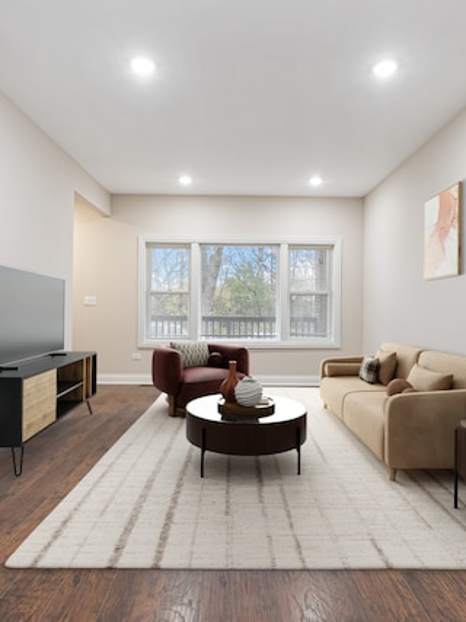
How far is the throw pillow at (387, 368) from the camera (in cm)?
436.3
